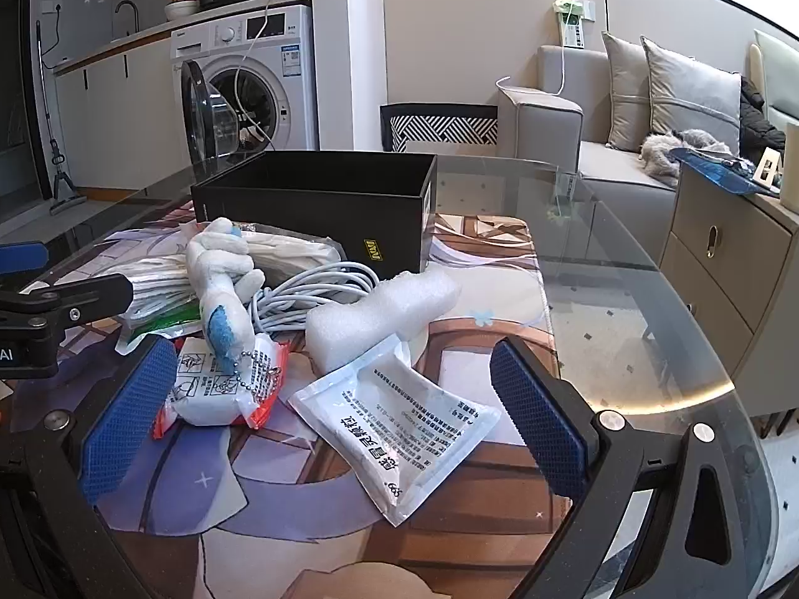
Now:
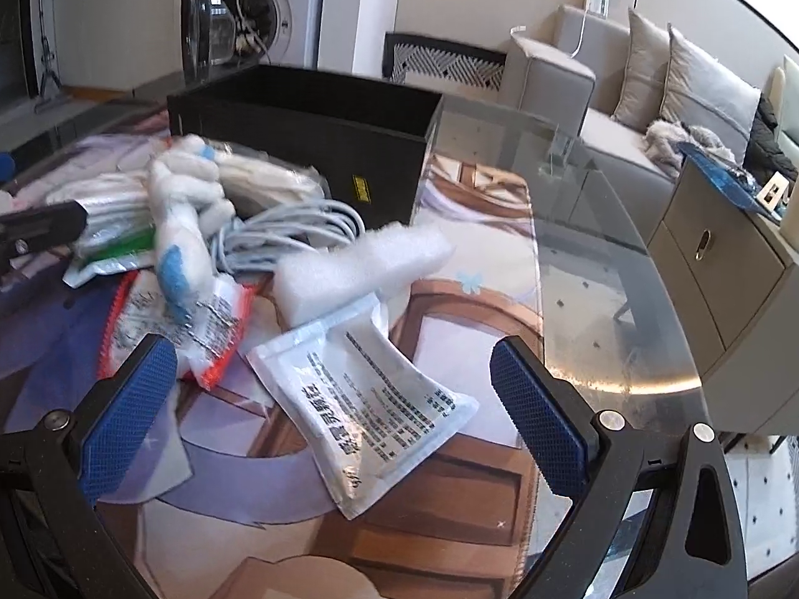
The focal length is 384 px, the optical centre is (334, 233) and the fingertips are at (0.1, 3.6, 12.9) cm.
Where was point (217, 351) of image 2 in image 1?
[261, 396]
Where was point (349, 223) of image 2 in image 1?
[366, 279]
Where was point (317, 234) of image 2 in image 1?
[339, 291]
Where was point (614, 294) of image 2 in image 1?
[638, 317]
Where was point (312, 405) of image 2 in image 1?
[351, 433]
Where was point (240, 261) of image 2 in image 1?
[274, 323]
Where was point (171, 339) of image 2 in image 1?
[219, 387]
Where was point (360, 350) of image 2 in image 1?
[388, 382]
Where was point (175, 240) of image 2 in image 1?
[218, 301]
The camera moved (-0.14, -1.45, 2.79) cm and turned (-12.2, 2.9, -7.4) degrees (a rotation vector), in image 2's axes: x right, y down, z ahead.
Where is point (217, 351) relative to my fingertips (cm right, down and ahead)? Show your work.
Match in image 1: (261, 396)
Lens distortion: too large to triangulate
Estimated depth ≈ 14.7 cm
Right of the camera ≈ -4.8 cm
Down from the camera ≈ 4.8 cm
From the fingertips = (right, down, depth) - fingertips = (-4.8, 4.8, 14.7) - (0.1, 3.6, 12.9) = (-4.9, 1.2, 1.8) cm
If I closed now, would that point be between the fingertips? maybe
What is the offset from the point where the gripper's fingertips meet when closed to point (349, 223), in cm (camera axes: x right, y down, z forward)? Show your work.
Match in image 1: (366, 279)
Lens distortion: small
Without the rotation = (366, 279) rotated by (12.2, -2.9, 7.4) degrees = (346, 200)
Disparity in y = 200 - 223 = -23 px
Pixels from centre = 200 - 233 = -33 px
Depth = (focal length * move down - pixels from centre * move ahead) / disparity = (384 * (-1.45) - (-33) * 2.79) / (-23) = (-556.8 - (-92.07)) / (-23) = -464.73 / (-23) = 20.2 cm
Right of the camera = (x - centre x) * depth / focal length = (349 - 334) * 20.2 / 384 = 0.8 cm
Down from the camera = (y - centre y) * depth / focal length = (223 - 233) * 20.2 / 384 = -0.5 cm
From the fingertips = (right, down, depth) - fingertips = (0.8, -0.5, 20.2) - (0.1, 3.6, 12.9) = (0.7, -4.1, 7.3) cm
If I closed now, would that point be between the fingertips? no
